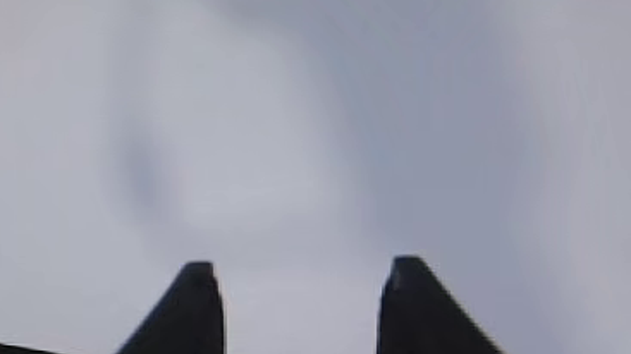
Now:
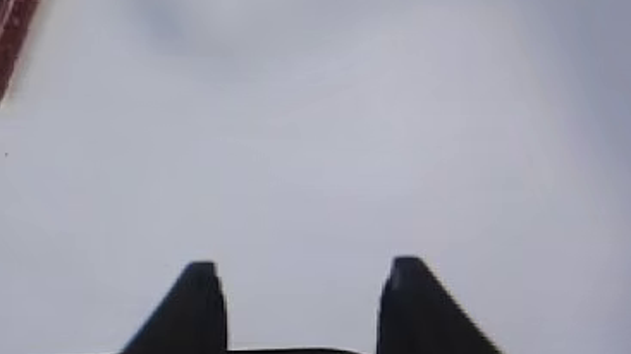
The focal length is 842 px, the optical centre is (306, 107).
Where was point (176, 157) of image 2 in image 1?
[11, 136]
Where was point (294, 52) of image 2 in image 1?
[145, 65]
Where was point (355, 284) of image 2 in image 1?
[147, 294]
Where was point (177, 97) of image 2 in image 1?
[28, 81]
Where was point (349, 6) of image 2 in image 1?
[203, 37]
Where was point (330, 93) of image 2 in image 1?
[168, 110]
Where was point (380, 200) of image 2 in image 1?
[189, 218]
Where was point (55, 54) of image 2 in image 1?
out of view
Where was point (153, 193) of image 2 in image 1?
out of view
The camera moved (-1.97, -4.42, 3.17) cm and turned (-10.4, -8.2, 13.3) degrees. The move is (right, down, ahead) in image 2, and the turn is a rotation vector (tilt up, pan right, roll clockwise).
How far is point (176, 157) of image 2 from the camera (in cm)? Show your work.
Match in image 1: (11, 136)
Lens distortion: small
Corrected for the turn = (11, 136) rotated by (10.4, 8.2, -13.3) degrees = (136, 37)
Parallax in y = 37 - 157 = -120 px
Pixels from centre = 37 - 107 = -70 px
Depth = (focal length × move down - pixels from centre × move ahead) / parallax = (842 × (-4.42) - (-70) × 3.17) / (-120) = (-3721.64 - (-221.9)) / (-120) = -3499.74 / (-120) = 29.2 cm
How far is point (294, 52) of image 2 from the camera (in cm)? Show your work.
Match in image 1: (145, 65)
Lens distortion: small
Corrected for the turn = (145, 65) rotated by (10.4, 8.2, -13.3) degrees = (241, -63)
Parallax in y = -63 - 52 = -115 px
Pixels from centre = -63 - 107 = -170 px
Depth = (focal length × move down - pixels from centre × move ahead) / parallax = (842 × (-4.42) - (-170) × 3.17) / (-115) = (-3721.64 - (-538.9)) / (-115) = -3182.74 / (-115) = 27.7 cm
